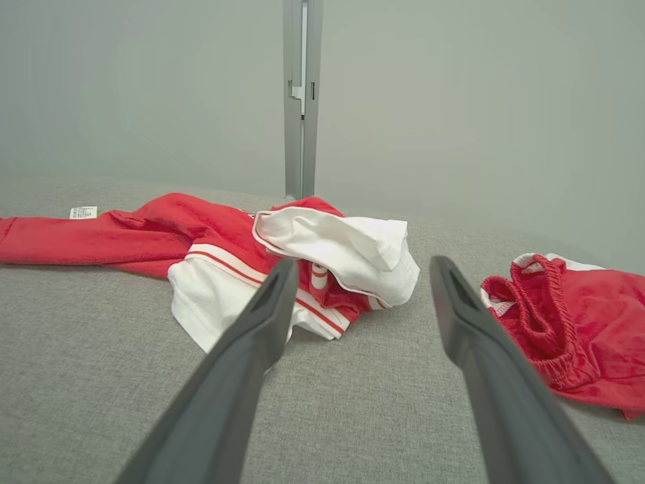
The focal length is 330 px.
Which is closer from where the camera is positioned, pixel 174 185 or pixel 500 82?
pixel 174 185

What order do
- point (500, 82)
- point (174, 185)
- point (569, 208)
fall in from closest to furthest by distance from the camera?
1. point (174, 185)
2. point (500, 82)
3. point (569, 208)

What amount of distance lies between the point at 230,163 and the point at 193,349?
25.69 inches

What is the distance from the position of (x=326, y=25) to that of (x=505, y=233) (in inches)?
20.94

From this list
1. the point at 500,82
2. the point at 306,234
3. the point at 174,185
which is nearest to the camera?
the point at 306,234

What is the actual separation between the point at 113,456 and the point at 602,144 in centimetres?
91.0

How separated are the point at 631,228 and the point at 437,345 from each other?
0.800 meters

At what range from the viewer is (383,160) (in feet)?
2.507

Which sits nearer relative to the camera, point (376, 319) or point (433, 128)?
point (376, 319)

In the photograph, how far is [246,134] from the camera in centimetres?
78.9

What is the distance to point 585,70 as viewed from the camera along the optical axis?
1.947 feet

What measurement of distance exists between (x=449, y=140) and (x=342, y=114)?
0.801 feet

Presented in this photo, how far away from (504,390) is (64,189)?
0.591 m

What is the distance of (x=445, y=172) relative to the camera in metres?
0.746

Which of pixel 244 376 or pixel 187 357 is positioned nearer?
pixel 244 376

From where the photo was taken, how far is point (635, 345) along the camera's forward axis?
8.86 inches

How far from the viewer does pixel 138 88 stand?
783 millimetres

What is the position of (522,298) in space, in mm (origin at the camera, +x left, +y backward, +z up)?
(-176, -276, -50)

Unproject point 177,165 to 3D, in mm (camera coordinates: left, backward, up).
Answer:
(361, -860, 190)

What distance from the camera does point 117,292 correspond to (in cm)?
29.7

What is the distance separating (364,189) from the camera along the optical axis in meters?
0.807

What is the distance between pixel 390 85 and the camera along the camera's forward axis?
68.5 centimetres

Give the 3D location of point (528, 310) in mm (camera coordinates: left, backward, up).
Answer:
(-174, -265, -58)
